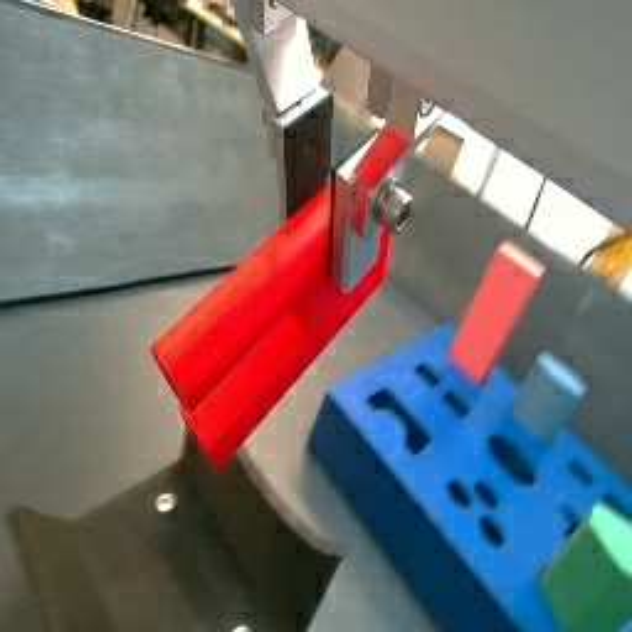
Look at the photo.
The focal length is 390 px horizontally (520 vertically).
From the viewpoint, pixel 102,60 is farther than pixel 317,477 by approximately 7.9cm.
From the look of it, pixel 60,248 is 33.7cm from the camera.
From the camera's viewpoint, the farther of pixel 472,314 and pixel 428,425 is pixel 472,314.
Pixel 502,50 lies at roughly 6.3cm from the camera.
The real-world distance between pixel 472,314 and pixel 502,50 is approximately 35.4cm.
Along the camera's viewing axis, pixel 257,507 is 21.6cm out.
